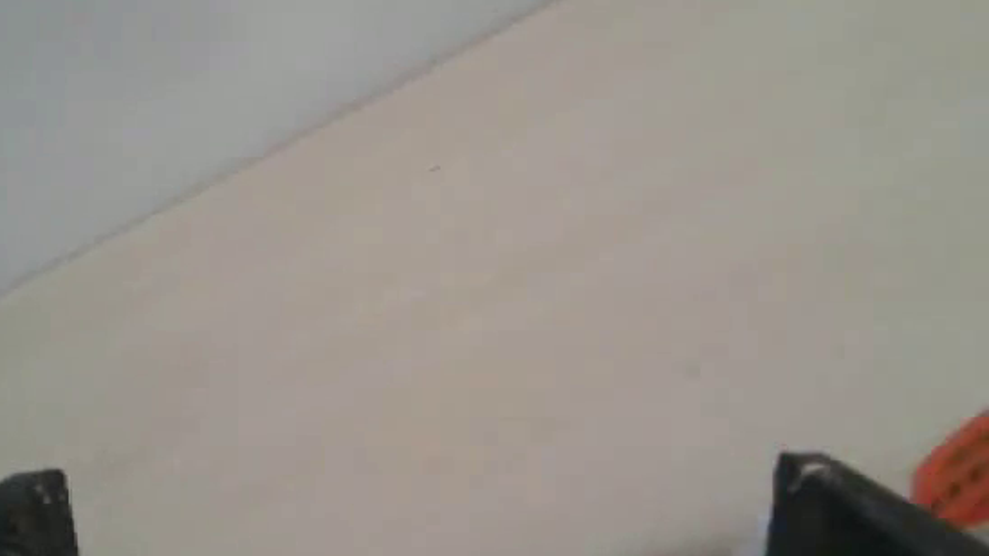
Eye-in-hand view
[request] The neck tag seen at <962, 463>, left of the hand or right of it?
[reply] Right, judging by the image.
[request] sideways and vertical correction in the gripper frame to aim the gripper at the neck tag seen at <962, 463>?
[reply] Move 118 millimeters to the right and 31 millimeters down.
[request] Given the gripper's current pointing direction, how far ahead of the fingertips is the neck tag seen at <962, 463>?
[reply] 67 millimeters ahead.
